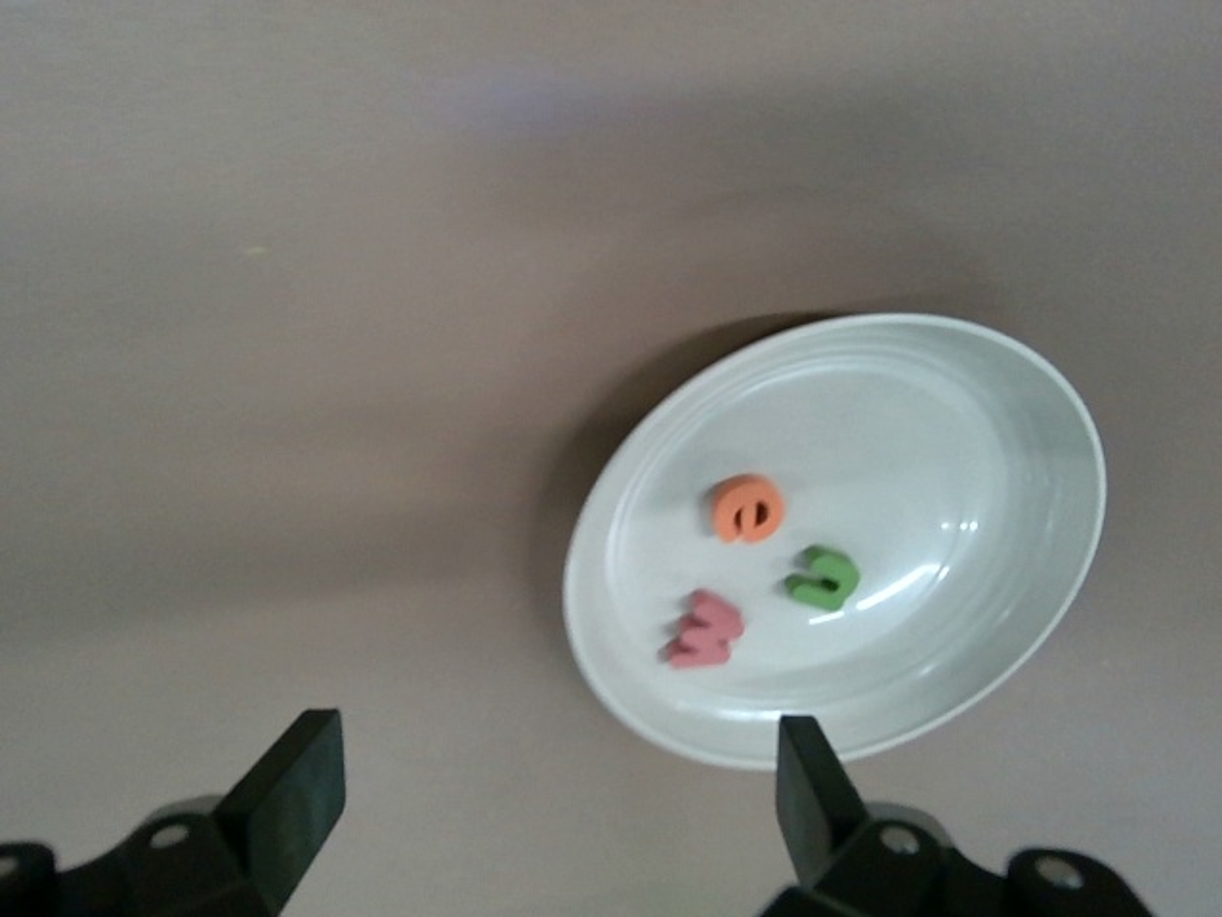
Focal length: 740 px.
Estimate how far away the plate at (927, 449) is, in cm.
25.4
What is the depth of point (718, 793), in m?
0.354
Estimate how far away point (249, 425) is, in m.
0.238
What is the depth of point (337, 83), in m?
0.196
